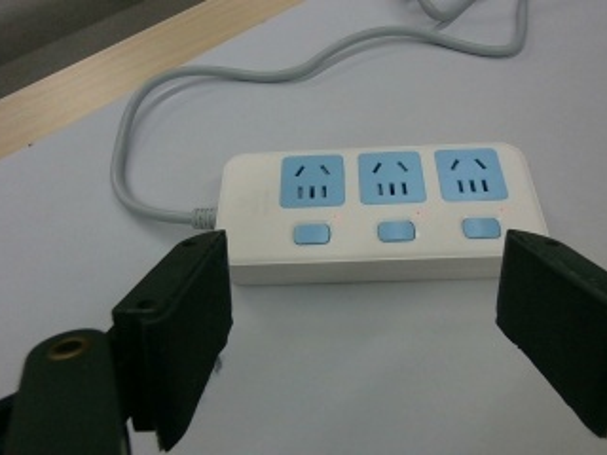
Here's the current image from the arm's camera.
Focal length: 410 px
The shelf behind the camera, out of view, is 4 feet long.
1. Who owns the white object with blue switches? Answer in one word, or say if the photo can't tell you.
Unknown
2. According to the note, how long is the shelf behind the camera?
The shelf behind the camera is 4 feet long.
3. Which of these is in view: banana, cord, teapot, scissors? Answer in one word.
Cord
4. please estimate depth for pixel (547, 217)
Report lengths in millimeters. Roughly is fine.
228 millimetres.
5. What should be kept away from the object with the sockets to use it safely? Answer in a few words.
Water and other liquids
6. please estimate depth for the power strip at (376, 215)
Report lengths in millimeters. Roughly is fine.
206 millimetres.
